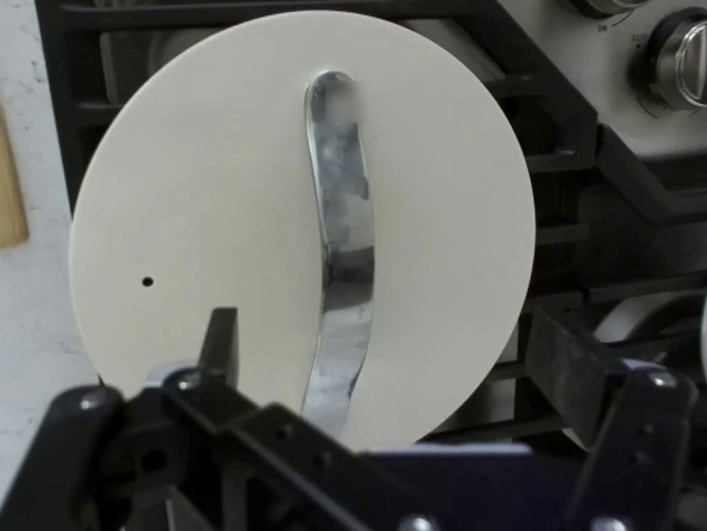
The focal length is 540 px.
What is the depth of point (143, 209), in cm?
20.5
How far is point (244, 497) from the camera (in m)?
0.10
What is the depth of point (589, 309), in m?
0.32
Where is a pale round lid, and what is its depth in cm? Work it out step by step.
Position in the image: (218, 184)
Edges: (88, 166), (530, 273)
Size in the image = √((530 - 88)² + (273 - 166)²) = 455 px
Physical size ≈ 18.8 cm
Depth = focal length × physical size / size in the image = 540 × 18.8 / 455 = 22.3 cm
